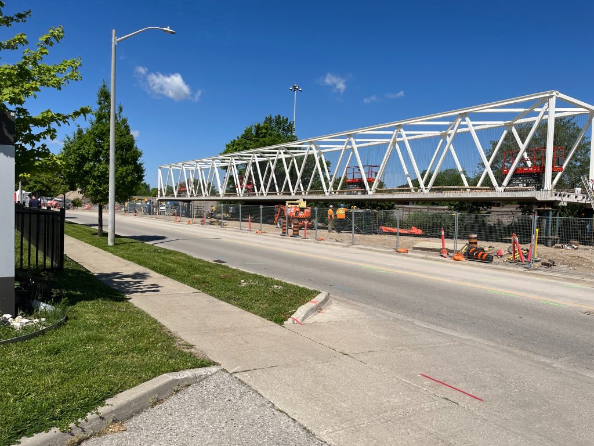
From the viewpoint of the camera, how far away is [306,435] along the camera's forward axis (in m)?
3.52

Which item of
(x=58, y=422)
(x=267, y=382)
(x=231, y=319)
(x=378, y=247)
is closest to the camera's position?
(x=58, y=422)

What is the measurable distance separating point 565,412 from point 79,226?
28.9 meters

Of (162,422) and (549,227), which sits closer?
(162,422)

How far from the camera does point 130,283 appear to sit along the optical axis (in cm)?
957

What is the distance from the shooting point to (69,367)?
4.32 meters

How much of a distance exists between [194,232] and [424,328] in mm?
25176

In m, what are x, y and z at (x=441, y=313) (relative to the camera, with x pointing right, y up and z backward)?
(2.73, -1.72, -8.41)

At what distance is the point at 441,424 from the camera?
149 inches

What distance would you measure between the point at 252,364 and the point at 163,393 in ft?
3.50

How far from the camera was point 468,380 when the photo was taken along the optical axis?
488cm

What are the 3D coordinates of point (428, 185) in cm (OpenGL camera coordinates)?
(851, 241, -2869)

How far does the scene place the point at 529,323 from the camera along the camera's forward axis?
7.75 metres

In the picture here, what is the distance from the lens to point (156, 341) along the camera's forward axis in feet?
17.7

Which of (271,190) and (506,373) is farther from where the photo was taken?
(271,190)

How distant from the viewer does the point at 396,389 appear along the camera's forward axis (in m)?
4.44

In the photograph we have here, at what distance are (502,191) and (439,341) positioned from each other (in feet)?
66.6

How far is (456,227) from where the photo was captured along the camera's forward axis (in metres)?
18.5

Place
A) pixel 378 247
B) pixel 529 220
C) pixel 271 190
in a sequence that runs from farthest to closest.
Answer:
1. pixel 271 190
2. pixel 378 247
3. pixel 529 220

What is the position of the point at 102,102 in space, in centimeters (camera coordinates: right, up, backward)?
(-907, 563, -2080)

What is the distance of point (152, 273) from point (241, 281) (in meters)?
2.43

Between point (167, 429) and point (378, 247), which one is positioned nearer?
point (167, 429)

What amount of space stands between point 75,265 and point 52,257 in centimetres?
241
